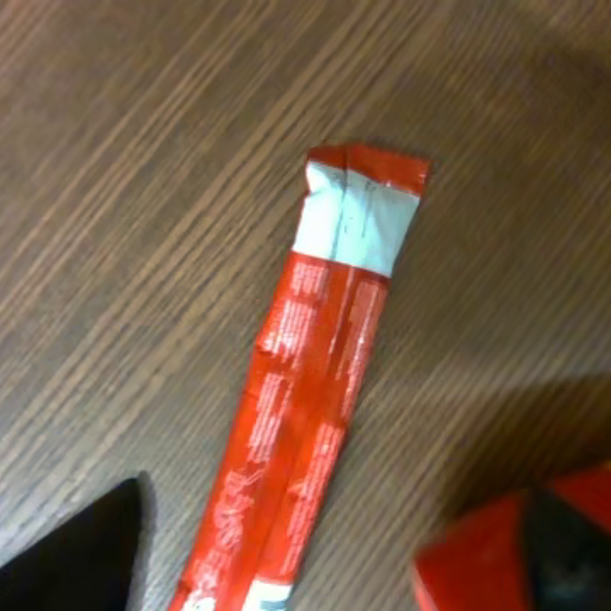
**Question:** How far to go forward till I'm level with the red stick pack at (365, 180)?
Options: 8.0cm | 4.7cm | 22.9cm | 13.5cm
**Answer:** 8.0cm

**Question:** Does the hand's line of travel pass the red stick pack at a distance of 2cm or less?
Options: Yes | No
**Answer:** No

